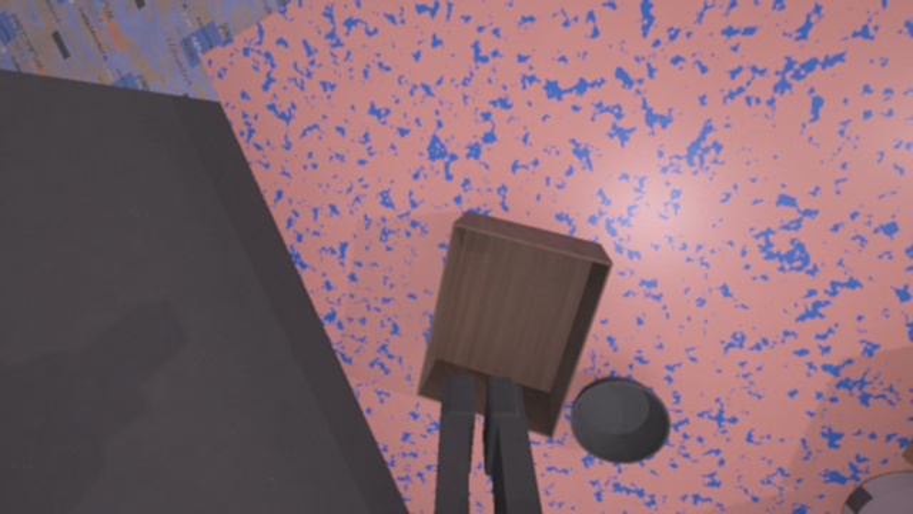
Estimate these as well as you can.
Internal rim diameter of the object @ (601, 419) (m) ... 0.062
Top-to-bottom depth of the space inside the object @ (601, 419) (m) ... 0.019
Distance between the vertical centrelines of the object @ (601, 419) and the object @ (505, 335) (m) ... 0.106
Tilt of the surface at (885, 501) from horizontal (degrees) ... 90
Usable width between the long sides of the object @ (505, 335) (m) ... 0.090
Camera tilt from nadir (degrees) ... 19
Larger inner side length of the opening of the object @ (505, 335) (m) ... 0.119
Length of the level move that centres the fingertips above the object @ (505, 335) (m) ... 0.031
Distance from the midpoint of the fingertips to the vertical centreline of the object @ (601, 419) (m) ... 0.128
